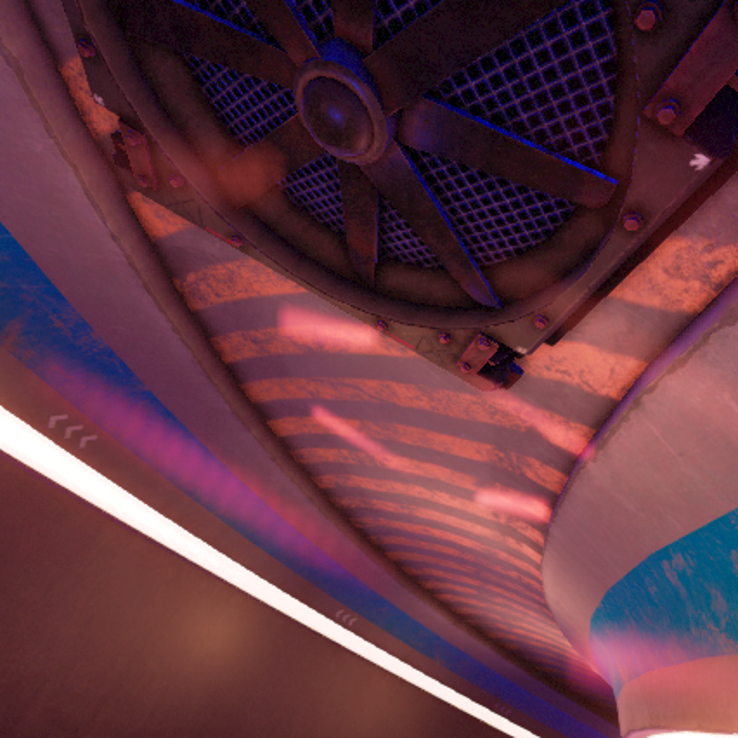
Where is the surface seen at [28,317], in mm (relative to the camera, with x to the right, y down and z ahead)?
(-6141, -840, 11140)

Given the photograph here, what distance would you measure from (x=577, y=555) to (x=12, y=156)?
1081 centimetres

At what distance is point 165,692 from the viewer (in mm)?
18635

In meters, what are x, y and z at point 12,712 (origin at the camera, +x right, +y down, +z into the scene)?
(-9.06, 8.89, 14.49)

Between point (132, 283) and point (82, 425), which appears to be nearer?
point (132, 283)

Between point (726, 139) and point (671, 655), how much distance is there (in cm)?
770

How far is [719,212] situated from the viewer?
467 centimetres

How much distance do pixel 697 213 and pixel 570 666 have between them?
29.1m

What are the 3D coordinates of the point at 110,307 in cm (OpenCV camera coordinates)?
(-466, -104, 1098)

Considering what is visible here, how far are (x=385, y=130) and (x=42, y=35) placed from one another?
15.6 ft

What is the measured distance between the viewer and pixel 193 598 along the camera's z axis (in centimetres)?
1907

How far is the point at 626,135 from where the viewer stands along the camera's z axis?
14.3 feet

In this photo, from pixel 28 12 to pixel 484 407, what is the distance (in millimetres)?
7849

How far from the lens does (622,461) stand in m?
6.94

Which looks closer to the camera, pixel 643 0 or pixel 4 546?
pixel 643 0

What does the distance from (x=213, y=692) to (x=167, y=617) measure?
4.57 meters

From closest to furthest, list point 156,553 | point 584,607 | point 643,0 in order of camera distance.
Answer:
point 643,0 → point 584,607 → point 156,553

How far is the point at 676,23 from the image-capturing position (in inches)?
126

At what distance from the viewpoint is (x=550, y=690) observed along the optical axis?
3015 centimetres

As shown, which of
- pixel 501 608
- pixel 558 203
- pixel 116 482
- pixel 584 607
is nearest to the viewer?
pixel 558 203

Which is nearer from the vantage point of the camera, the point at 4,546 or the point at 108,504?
the point at 4,546

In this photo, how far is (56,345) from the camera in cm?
1183

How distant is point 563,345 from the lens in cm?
725
